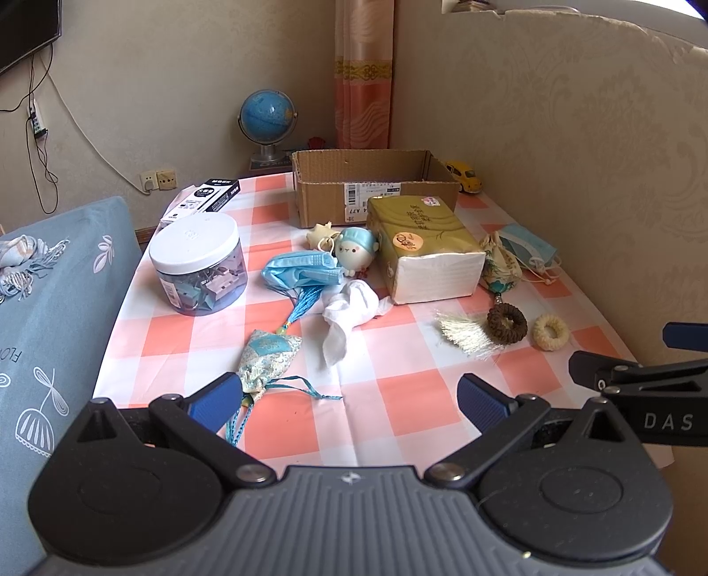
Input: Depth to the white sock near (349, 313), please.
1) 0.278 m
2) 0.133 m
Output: 1) 0.278 m
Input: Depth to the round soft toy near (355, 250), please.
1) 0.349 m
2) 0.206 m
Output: 1) 0.349 m
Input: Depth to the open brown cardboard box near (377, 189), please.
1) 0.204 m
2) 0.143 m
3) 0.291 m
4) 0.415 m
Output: 4) 0.415 m
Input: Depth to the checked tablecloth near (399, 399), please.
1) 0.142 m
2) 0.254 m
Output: 2) 0.254 m
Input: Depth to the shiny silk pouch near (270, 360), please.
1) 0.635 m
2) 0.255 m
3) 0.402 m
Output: 2) 0.255 m
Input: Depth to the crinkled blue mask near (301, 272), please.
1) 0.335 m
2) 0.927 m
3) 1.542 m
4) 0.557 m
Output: 1) 0.335 m
